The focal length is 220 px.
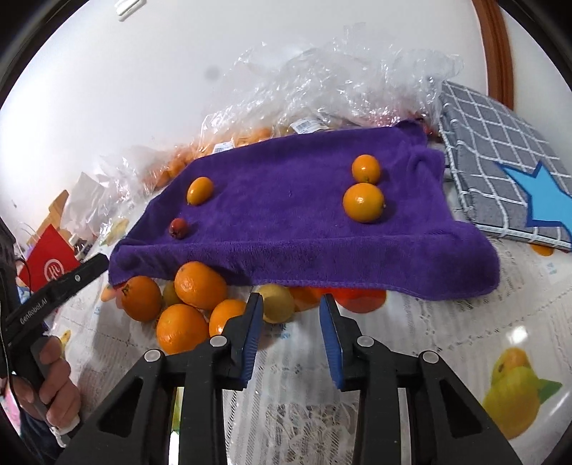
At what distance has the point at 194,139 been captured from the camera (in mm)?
412

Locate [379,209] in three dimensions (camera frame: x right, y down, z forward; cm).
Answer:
(7.2, -2.7, 16.5)

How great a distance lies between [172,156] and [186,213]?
20.7 centimetres

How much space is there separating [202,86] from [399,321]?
0.536 meters

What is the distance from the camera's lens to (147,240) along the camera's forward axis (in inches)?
9.36

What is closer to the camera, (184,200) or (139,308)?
(139,308)

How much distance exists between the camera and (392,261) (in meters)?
0.123

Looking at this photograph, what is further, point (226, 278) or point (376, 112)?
point (376, 112)

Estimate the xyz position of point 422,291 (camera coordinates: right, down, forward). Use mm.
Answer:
(84, 31, 119)

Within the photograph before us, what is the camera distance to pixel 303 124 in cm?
31.5

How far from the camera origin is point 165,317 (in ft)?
0.433

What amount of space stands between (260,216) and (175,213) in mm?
144

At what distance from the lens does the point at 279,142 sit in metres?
0.292

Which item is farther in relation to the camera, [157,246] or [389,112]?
[389,112]

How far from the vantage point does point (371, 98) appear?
10.65 inches

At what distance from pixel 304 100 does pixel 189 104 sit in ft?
0.922

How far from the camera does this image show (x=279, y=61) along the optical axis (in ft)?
1.065

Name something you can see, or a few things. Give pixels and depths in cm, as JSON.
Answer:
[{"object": "red berry", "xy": [177, 229], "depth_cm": 22.8}, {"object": "yellowish fruit", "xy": [275, 303], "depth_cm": 13.2}, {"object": "loose oranges", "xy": [180, 311], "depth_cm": 13.5}, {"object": "purple towel", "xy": [303, 214], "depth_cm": 20.9}]
